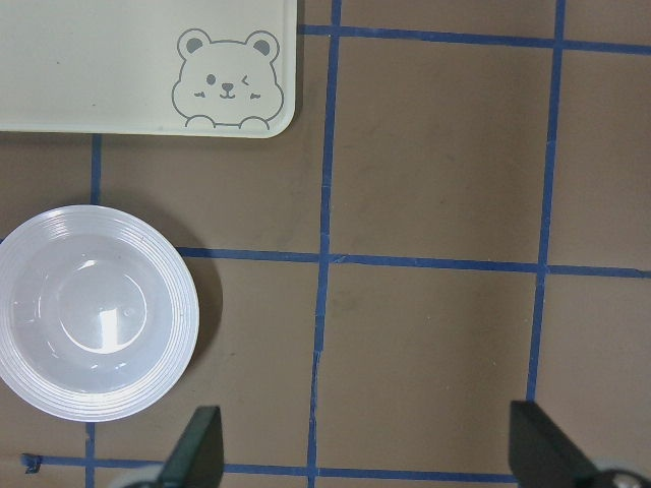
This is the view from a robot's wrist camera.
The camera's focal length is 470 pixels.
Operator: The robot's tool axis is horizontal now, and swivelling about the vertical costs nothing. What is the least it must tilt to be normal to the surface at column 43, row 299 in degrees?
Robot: 68°.
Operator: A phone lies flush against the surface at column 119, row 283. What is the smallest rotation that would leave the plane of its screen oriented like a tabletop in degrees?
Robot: 4°.
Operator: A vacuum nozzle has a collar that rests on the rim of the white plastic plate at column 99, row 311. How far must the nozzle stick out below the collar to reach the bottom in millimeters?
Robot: 26 millimetres.
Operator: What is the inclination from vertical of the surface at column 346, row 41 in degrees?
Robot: 90°.
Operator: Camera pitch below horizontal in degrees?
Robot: 86°.
